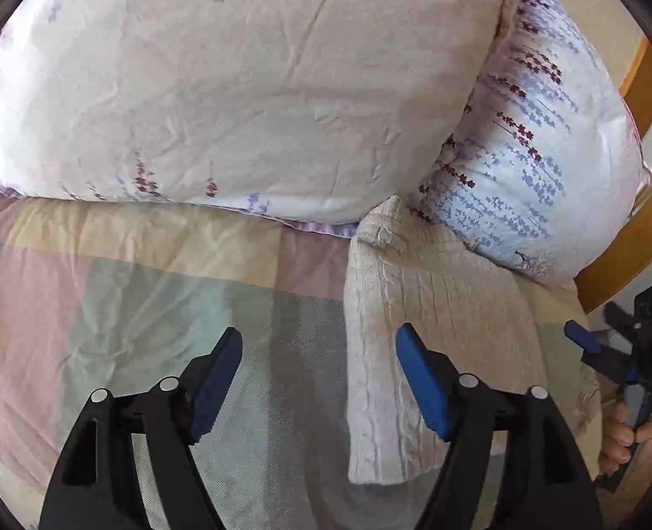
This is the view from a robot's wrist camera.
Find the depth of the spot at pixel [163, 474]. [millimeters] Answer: 46 mm
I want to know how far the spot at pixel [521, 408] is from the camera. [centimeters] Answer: 6.6 cm
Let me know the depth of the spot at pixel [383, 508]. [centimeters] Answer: 16.9 cm
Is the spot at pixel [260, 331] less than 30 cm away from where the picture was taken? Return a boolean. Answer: true
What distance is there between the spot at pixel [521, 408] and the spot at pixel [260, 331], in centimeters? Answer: 18.8 cm
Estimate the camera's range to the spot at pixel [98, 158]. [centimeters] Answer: 19.1 cm
